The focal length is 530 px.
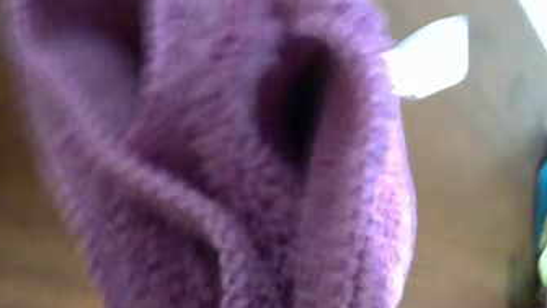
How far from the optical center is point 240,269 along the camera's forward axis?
0.267ft

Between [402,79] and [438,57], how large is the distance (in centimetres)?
5.4

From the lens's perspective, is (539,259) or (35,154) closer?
(35,154)

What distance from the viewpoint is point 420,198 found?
315mm

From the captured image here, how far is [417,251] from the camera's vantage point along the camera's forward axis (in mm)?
313

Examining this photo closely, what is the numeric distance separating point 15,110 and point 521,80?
1.475 feet

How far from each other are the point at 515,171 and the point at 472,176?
4.09 inches

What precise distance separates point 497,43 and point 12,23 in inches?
15.29

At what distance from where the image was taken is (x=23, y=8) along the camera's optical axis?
0.419 feet

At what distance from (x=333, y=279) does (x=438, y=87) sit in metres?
0.286

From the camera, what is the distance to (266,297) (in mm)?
80

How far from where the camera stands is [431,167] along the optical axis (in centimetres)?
33.0

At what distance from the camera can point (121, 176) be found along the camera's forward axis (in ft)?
0.321

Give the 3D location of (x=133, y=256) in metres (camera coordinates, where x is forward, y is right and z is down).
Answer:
(0.095, -0.025, 0.018)

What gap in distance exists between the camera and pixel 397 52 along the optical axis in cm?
29.6

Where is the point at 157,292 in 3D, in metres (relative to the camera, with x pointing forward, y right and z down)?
(0.091, -0.020, 0.024)

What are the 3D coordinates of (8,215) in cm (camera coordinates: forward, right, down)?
(13.6, -6.7, 1.6)

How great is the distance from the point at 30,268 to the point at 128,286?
0.060 m

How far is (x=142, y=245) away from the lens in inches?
3.72
